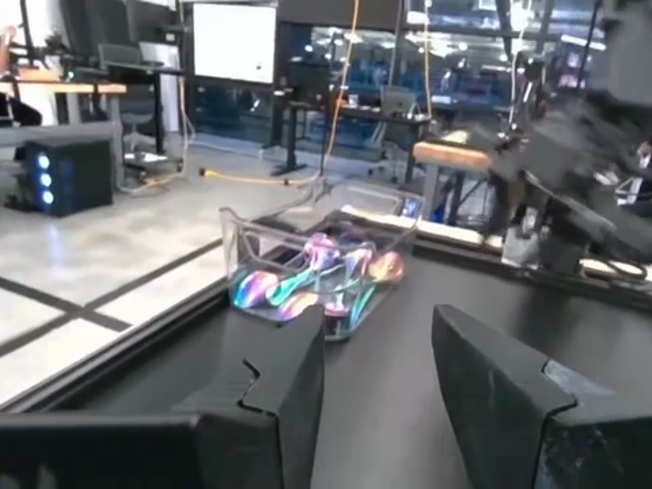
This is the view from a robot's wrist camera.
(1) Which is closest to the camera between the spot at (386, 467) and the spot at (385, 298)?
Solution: Pretty sure it's the spot at (386, 467).
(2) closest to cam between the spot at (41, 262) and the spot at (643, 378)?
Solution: It looks like the spot at (643, 378) is nearer.
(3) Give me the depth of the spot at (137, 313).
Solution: It's 1950 millimeters away.
